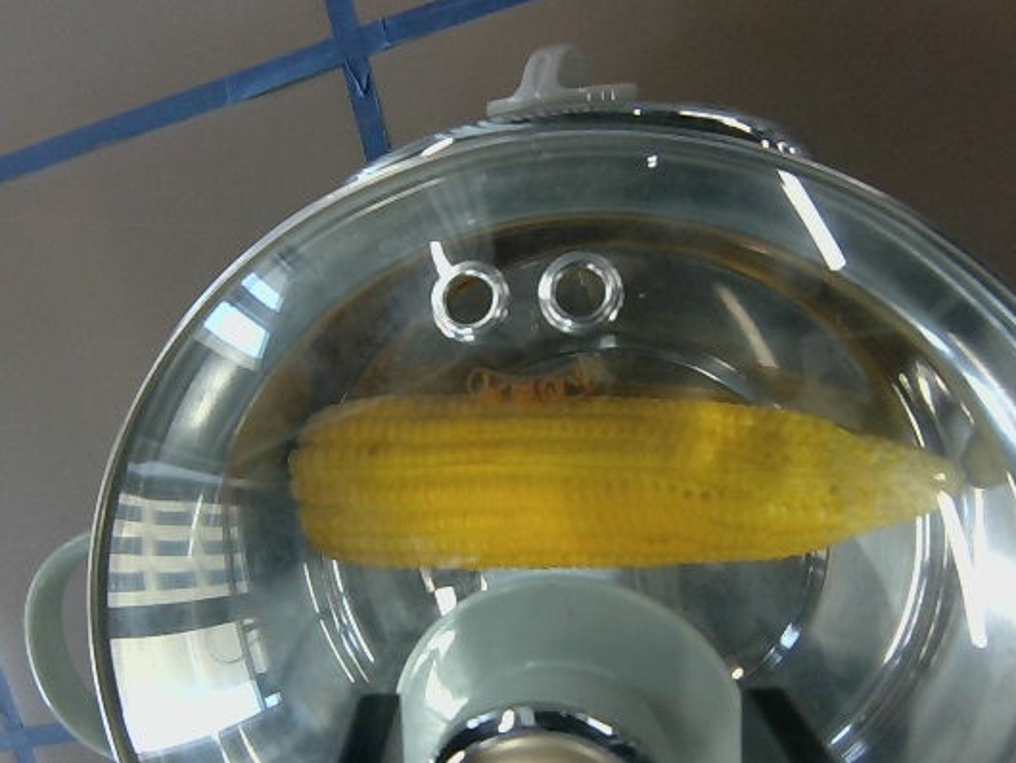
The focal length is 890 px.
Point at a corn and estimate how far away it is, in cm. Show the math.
Location: (403, 482)
Endpoints: (292, 481), (959, 481)
Span in the image = 959 − 292 = 667 px
Actual span ≈ 17.7 cm
Depth = focal length × actual span / span in the image = 890 × 17.7 / 667 = 23.6 cm
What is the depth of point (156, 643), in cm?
22.8
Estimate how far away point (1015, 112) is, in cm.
28.3
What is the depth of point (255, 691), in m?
0.247
